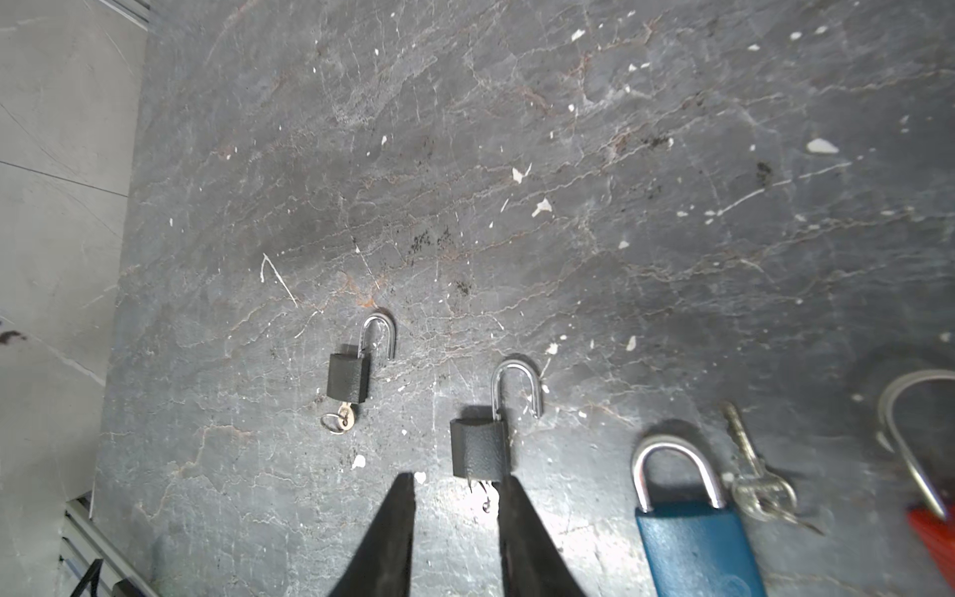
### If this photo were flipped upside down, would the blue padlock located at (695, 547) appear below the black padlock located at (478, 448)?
No.

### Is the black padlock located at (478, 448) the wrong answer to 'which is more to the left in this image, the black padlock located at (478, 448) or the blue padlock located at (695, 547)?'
No.

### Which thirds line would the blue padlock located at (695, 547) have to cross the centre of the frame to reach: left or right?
Left.

